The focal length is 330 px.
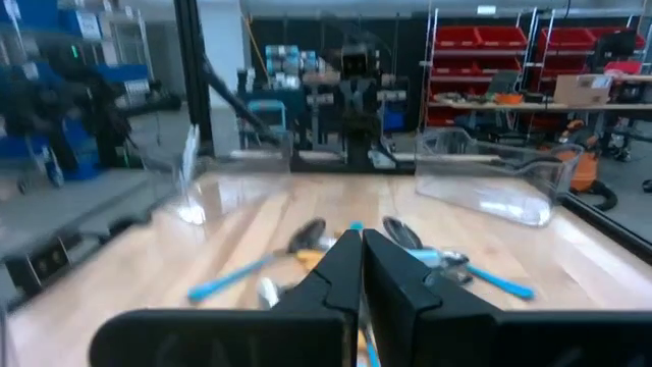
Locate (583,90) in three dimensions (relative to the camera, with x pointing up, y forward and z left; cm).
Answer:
(78.1, 267.0, -210.7)

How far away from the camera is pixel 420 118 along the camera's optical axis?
4312mm

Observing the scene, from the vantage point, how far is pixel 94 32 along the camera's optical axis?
3.189 metres

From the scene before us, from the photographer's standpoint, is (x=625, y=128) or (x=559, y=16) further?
(x=559, y=16)

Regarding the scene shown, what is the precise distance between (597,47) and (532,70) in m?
0.642

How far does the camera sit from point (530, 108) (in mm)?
2751

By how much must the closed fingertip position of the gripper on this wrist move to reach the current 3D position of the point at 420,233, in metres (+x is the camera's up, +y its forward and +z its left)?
(-0.055, 0.384, -0.129)

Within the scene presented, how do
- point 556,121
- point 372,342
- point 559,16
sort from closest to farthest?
point 372,342
point 556,121
point 559,16

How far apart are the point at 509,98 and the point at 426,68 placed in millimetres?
1295

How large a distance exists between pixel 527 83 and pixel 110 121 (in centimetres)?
464.4

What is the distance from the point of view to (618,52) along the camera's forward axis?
141.70 inches

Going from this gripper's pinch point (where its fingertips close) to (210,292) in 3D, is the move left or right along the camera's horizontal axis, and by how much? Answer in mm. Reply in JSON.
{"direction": "left", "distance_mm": 141}

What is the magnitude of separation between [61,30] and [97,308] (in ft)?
11.865

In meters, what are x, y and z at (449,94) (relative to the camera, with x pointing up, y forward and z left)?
(1.021, 3.677, -1.375)

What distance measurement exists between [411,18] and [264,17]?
1.720 m

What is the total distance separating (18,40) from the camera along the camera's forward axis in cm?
252.9

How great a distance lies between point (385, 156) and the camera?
30.63 inches

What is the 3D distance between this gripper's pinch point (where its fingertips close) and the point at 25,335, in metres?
0.375

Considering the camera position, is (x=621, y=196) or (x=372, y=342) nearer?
(x=372, y=342)

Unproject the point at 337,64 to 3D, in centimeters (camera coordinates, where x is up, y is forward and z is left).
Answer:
(21.1, 57.4, -1.8)

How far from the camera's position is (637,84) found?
2.910 m

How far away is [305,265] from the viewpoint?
41.5 centimetres

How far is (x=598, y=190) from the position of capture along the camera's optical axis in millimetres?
2873

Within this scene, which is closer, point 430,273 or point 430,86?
point 430,273

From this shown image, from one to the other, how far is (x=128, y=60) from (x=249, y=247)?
4.048m

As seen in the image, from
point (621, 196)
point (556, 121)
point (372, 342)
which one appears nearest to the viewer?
point (372, 342)

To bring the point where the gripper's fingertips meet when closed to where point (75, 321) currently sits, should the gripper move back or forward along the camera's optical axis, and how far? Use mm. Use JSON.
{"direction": "forward", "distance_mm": 213}
